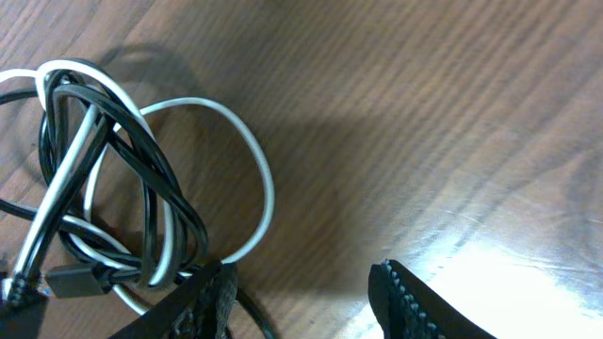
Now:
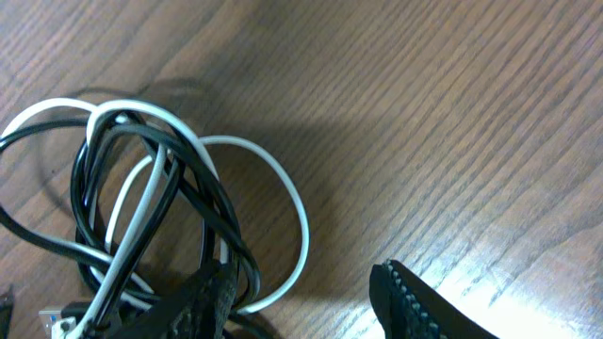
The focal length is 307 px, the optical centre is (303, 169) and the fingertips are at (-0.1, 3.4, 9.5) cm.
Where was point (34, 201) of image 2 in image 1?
[18, 173]
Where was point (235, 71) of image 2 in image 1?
[197, 33]
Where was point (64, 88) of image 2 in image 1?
[37, 63]
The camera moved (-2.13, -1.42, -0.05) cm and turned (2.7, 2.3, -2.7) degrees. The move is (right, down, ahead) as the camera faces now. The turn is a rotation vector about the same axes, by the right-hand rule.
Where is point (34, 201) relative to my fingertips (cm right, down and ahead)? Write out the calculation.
Same point in image 1: (18, 173)
Lens distortion: small
Corrected for the turn = (18, 173) rotated by (-2.7, -2.3, 2.7) degrees = (-6, 174)
Disparity in x = -6 - 34 = -40 px
Pixels from centre = -6 - 303 = -309 px
Depth = (focal length · move right - pixels from centre · move ahead) / disparity = (307 · (-2.13) - (-309) · (-0.05)) / (-40) = (-653.91 - 15.45) / (-40) = -669.36 / (-40) = 16.7 cm
Right of the camera ≈ -14.8 cm
Down from the camera ≈ 1.7 cm
From the fingertips = (right, down, depth) - fingertips = (-14.8, 1.7, 16.7) - (-0.1, 3.4, 9.5) = (-14.7, -1.7, 7.2) cm
Between the fingers? no
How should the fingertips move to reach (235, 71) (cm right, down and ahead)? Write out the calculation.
Same point in image 1: (197, 33)
Lens distortion: small
Corrected for the turn = (197, 33) rotated by (-2.7, -2.3, 2.7) degrees = (191, 43)
Disparity in x = 191 - 235 = -44 px
Pixels from centre = 191 - 303 = -112 px
Depth = (focal length · move right - pixels from centre · move ahead) / disparity = (307 · (-2.13) - (-112) · (-0.05)) / (-44) = (-653.91 - 5.6) / (-44) = -659.51 / (-44) = 15.0 cm
Right of the camera = (x - centre x) · depth / focal length = (235 - 303) · 15.0 / 307 = -3.3 cm
Down from the camera = (y - centre y) · depth / focal length = (71 - 169) · 15.0 / 307 = -4.8 cm
From the fingertips = (right, down, depth) - fingertips = (-3.3, -4.8, 15.0) - (-0.1, 3.4, 9.5) = (-3.2, -8.2, 5.5) cm
Between the fingers? no
